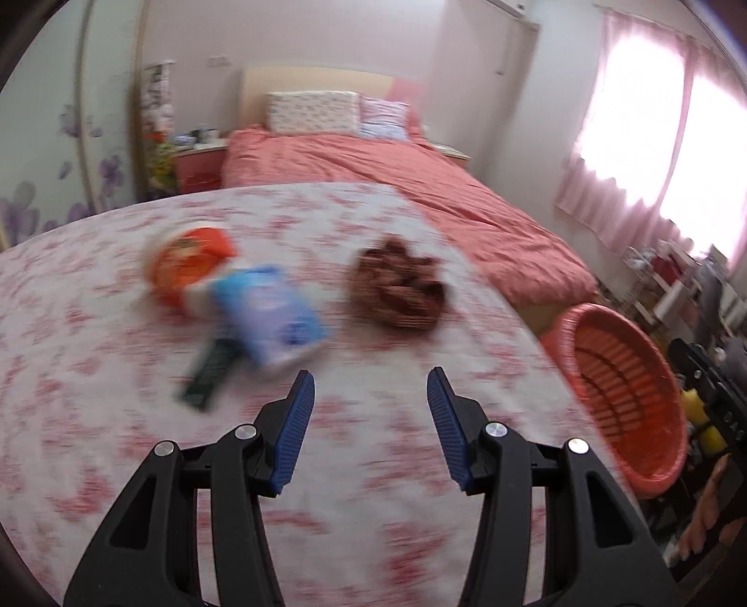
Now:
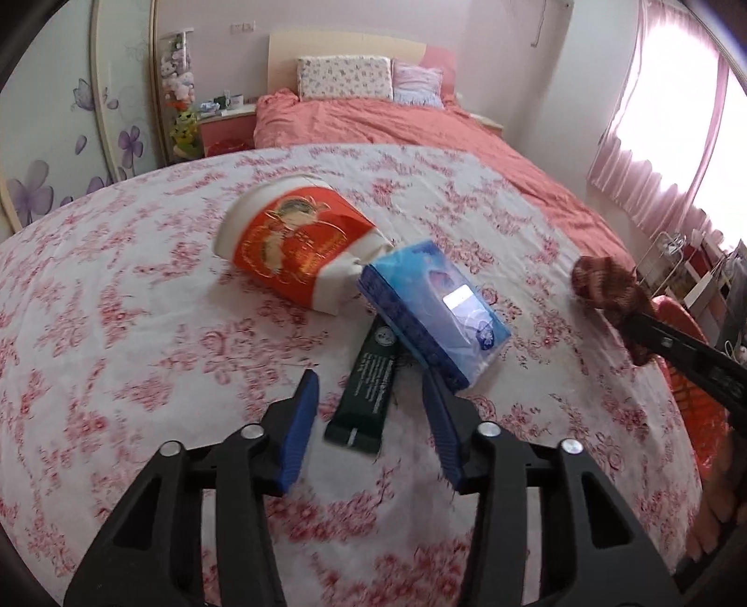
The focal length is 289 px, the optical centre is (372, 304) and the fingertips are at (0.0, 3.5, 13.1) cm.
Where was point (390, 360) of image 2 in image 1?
[230, 353]
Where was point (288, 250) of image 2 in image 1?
[179, 274]
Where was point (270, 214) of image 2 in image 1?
[172, 249]
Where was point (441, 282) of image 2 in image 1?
[263, 294]
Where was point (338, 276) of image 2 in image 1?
[201, 292]
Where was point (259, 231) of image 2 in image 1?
[164, 261]
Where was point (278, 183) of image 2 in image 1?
[181, 226]
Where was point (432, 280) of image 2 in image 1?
[250, 293]
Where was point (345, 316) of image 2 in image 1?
[217, 322]
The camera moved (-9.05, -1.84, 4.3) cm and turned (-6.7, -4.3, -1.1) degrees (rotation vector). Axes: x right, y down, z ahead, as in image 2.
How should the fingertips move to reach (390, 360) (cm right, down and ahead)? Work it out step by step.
Same point in image 1: (230, 353)
Lens distortion: too large to triangulate
Estimated depth ≈ 13.5 cm
Right of the camera = (x − centre x) × depth / focal length = (390 − 372) × 13.5 / 289 = 0.8 cm
Down from the camera = (y − centre y) × depth / focal length = (360 − 304) × 13.5 / 289 = 2.6 cm
From the fingertips = (right, down, depth) − fingertips = (0.8, 2.6, 13.5) − (0.0, 3.5, 13.1) = (0.8, -0.9, 0.4) cm
Would closing now pinch that exact spot? maybe
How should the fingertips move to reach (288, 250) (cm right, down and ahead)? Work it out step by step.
Same point in image 1: (179, 274)
Lens distortion: too large to triangulate
Estimated depth ≈ 14.1 cm
Right of the camera ≈ -4.3 cm
Down from the camera ≈ -2.8 cm
From the fingertips = (right, down, depth) − fingertips = (-4.3, -2.8, 14.1) − (0.0, 3.5, 13.1) = (-4.3, -6.3, 1.0) cm
Would closing now pinch that exact spot? no
